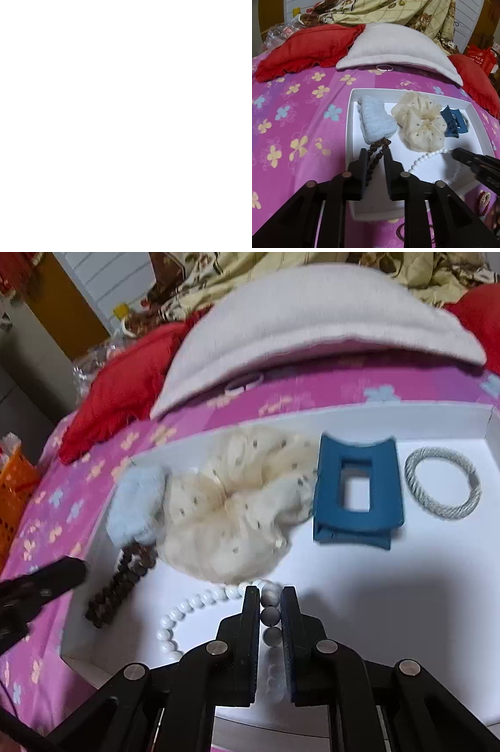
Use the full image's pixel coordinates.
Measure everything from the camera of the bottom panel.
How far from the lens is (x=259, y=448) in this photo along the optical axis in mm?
178

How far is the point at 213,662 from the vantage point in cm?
6.8

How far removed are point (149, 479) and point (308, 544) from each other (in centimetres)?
14.0

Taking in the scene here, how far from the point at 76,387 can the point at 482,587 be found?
1.01 m

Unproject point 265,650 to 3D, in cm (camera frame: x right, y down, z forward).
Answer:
(0.8, 8.3, 13.4)

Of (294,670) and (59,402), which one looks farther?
(59,402)

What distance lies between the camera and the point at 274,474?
0.17 m

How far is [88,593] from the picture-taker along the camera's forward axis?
195 millimetres

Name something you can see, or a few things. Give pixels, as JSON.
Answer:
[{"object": "grey hair tie", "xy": [442, 482]}, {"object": "white pearl bracelet", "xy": [192, 606]}]

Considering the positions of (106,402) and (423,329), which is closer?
(423,329)

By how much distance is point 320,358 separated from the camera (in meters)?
0.30

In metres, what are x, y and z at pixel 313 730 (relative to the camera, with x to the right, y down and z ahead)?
(0.032, 0.117, 0.098)

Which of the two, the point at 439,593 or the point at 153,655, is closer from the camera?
the point at 439,593

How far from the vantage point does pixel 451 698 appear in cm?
4.1

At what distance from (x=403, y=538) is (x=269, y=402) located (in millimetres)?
204

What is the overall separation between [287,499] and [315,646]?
0.10 metres

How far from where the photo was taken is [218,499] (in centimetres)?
17.2

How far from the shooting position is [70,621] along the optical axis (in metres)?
0.17
